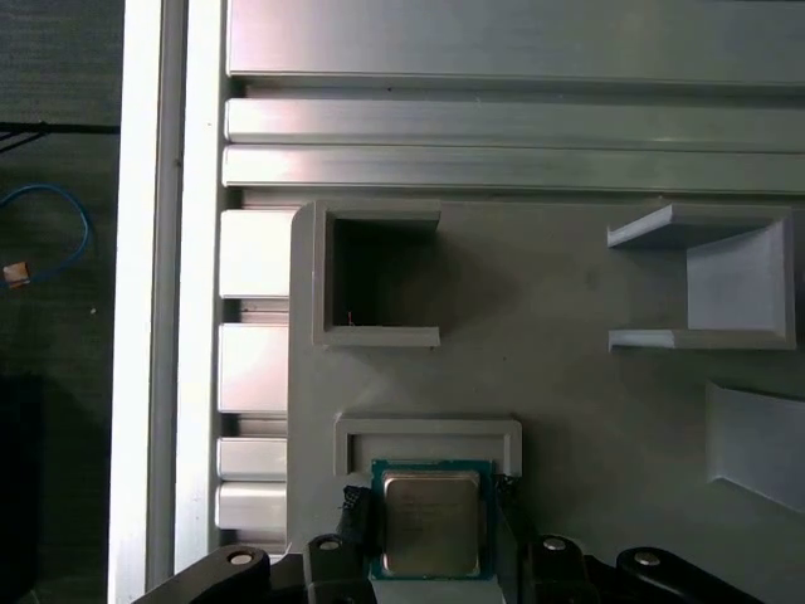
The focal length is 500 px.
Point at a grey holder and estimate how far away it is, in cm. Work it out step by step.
Pixel: (738, 246)
Opposite edges: (701, 205), (701, 347)
Apparent span = 347 − 205 = 142 px
Real span ≈ 3.8 cm
Distance = focal length × real span / apparent span = 500 × 3.8 / 142 = 13.4 cm
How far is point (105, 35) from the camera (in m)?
1.04
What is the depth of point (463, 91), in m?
0.18
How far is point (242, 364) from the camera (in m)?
0.17
